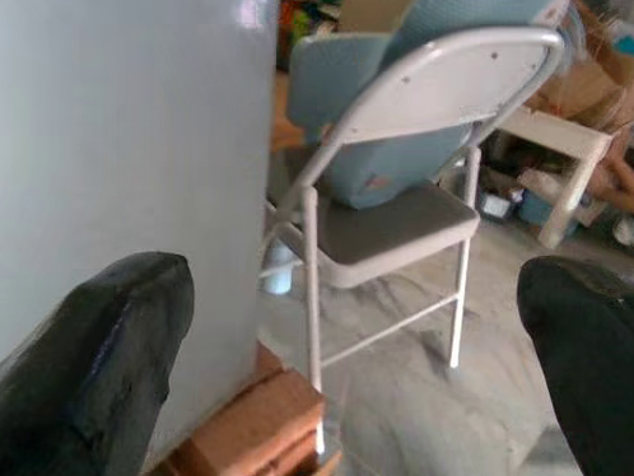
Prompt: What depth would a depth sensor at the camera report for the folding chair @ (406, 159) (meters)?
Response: 0.835 m.

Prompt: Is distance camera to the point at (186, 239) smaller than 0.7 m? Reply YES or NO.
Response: YES.

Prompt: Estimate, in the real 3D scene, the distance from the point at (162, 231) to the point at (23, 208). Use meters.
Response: 0.137 m.

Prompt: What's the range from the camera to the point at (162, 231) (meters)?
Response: 0.486 m.

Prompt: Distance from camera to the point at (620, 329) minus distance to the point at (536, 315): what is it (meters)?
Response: -0.023 m.

